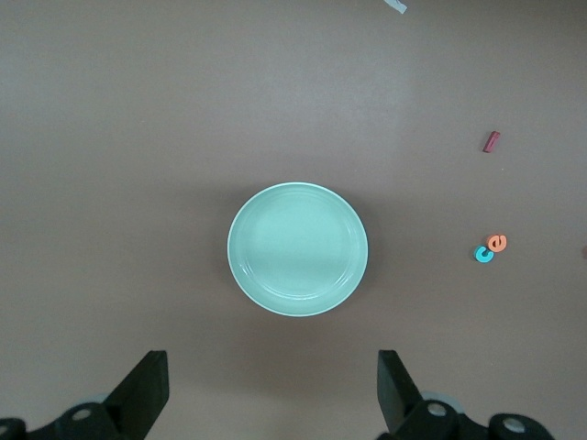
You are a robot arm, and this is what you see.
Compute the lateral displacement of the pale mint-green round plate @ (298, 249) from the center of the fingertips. Something like 13 mm right.
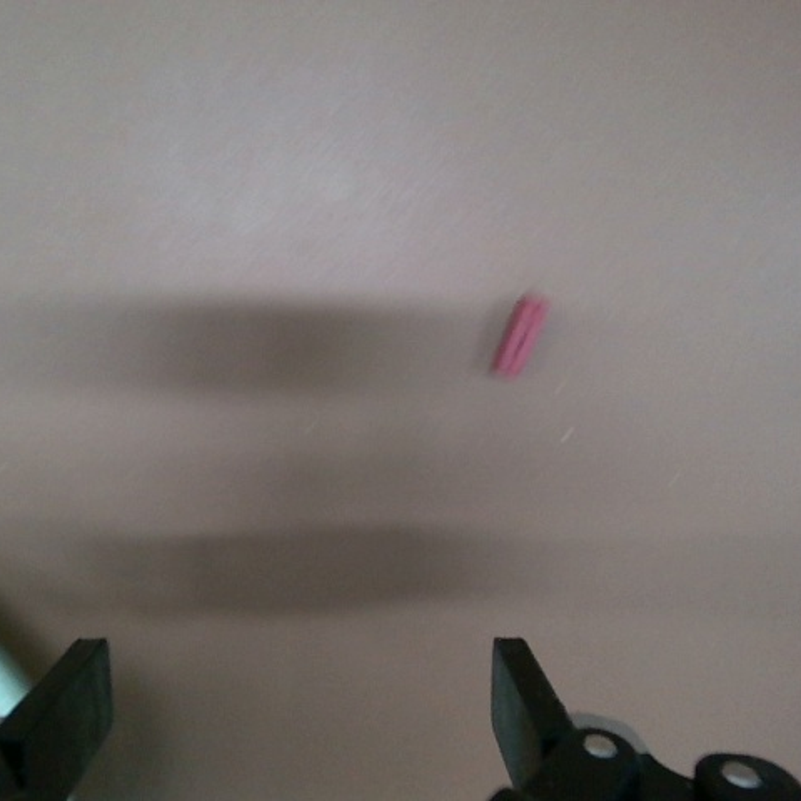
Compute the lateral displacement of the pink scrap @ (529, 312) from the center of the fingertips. Something like 74 mm right.
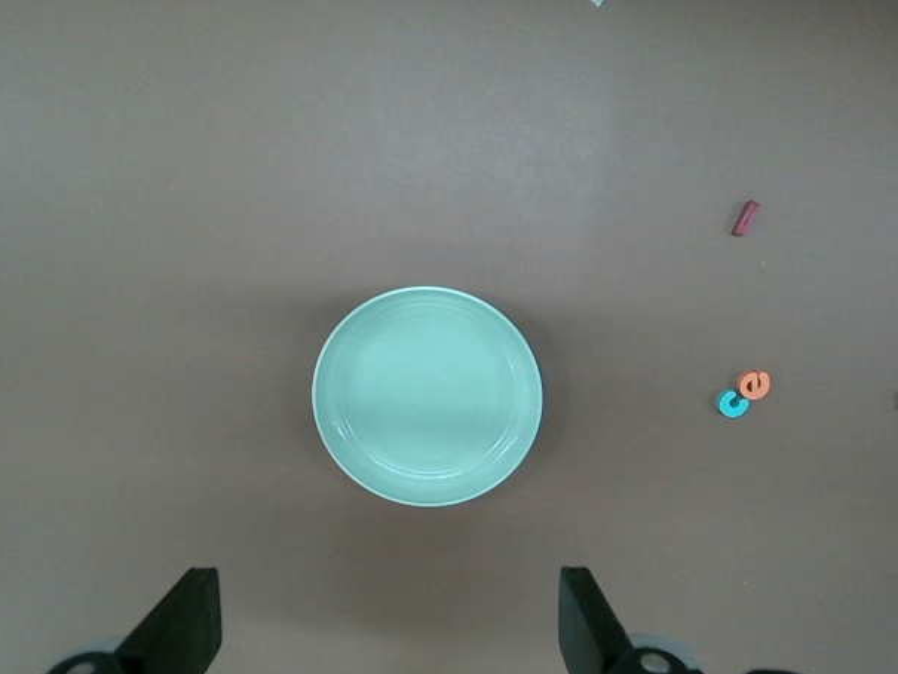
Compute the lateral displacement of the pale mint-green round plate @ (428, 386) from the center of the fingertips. Something like 10 mm right.
